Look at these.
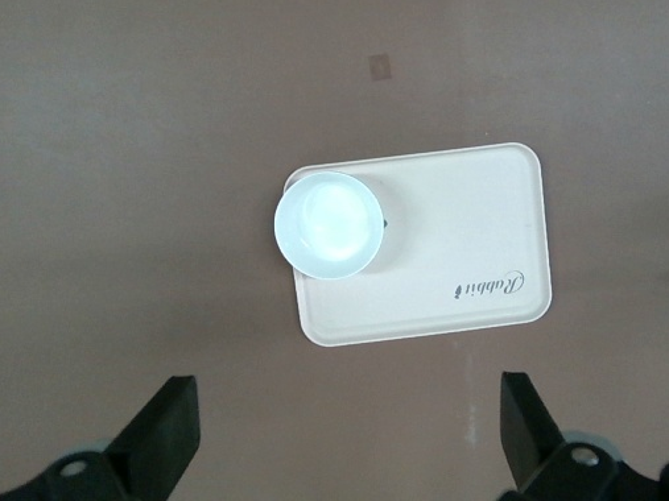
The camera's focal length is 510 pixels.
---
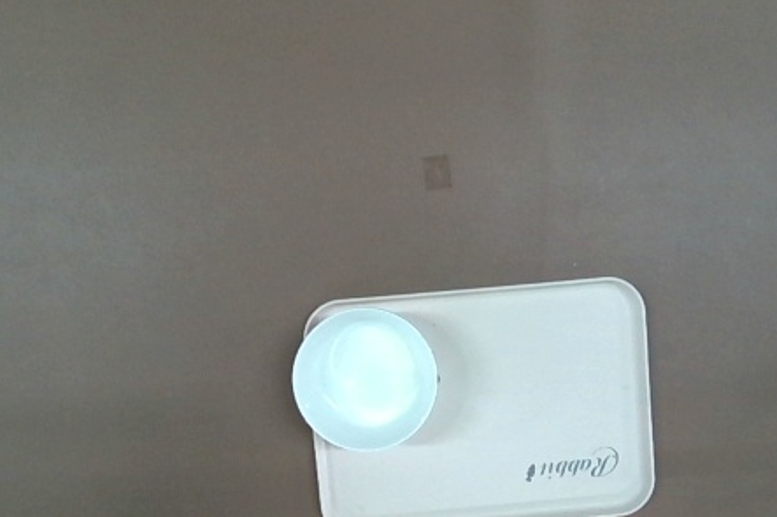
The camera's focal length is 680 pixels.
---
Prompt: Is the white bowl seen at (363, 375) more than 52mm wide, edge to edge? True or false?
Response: True.

